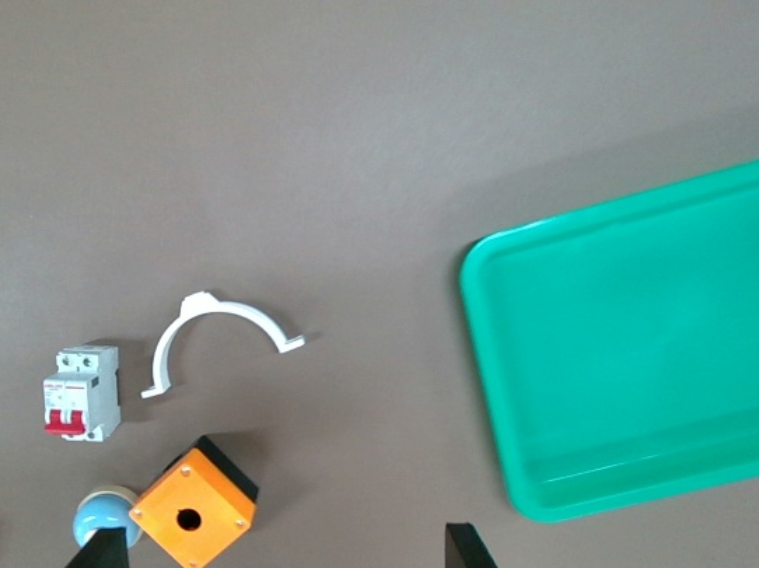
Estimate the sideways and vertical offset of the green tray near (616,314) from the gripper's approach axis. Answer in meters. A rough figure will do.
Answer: right by 0.27 meters, then up by 0.05 meters
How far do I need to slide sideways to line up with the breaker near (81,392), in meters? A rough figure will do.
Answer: left by 0.18 meters
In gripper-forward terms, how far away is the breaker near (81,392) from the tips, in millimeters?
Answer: ~269 millimeters
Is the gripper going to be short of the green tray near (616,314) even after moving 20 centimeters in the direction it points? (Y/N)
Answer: Y
